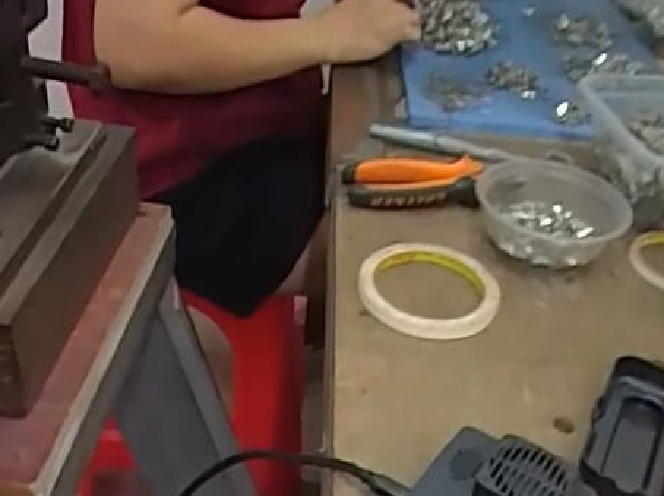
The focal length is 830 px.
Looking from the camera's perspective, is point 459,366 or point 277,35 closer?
point 459,366

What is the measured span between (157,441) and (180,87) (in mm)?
359

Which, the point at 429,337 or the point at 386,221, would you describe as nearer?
the point at 429,337

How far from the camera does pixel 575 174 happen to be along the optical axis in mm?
643

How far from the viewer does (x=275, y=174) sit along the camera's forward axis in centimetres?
102.8

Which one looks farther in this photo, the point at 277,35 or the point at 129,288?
the point at 277,35

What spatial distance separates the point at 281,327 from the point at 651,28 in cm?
69.5

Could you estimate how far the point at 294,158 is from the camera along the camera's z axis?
102.4cm

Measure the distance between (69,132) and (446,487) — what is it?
0.329 m

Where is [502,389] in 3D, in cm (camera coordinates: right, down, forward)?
(10.4, 8.7, 50.2)

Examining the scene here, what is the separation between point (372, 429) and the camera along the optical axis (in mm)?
470

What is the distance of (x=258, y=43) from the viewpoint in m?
0.774

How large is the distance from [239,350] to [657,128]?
79.3 cm

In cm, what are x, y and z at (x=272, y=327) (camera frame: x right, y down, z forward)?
(-9.5, 12.6, 132.0)

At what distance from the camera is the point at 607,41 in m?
0.985

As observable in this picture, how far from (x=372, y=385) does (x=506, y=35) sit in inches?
22.97

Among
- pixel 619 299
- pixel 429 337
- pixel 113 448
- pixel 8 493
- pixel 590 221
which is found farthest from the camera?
pixel 113 448

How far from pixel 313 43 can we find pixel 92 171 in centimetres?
32.7

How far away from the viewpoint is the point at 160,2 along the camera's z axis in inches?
24.30

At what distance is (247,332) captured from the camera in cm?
129.9

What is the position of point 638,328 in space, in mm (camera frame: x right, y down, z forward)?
(210, 55, 558)

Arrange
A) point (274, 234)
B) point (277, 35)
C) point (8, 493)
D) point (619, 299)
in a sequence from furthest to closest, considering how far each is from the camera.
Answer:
point (274, 234)
point (277, 35)
point (619, 299)
point (8, 493)

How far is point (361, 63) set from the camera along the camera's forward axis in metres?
0.865
